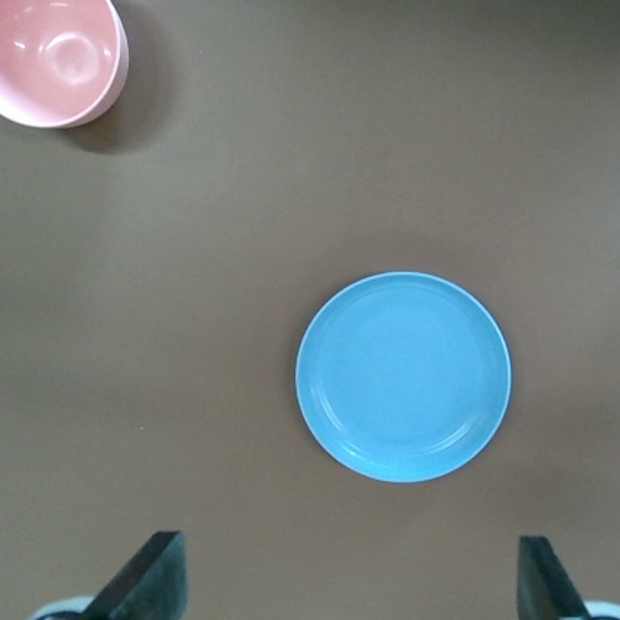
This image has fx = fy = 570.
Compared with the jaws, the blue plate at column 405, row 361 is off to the right.
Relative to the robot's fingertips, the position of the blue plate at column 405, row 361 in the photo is higher.
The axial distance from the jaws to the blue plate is 378 millimetres.
